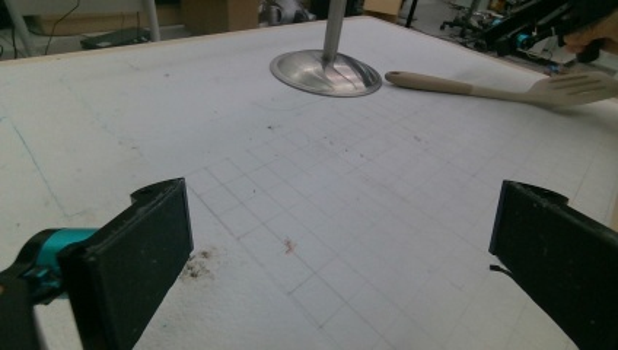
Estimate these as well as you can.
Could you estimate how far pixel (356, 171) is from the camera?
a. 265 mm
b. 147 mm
a.
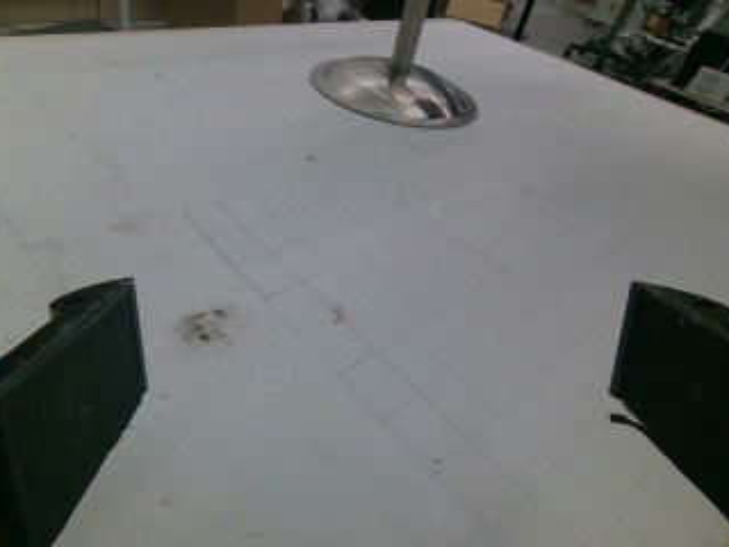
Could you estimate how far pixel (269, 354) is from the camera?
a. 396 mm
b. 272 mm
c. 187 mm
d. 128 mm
c.
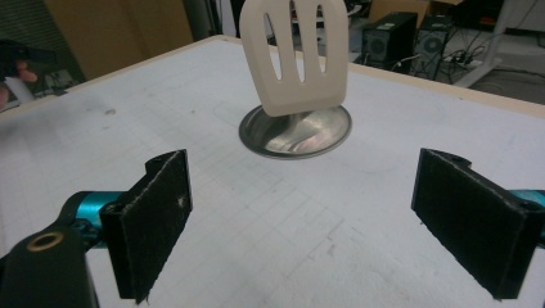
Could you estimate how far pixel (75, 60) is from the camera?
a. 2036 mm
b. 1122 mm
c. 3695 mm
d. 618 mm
a.
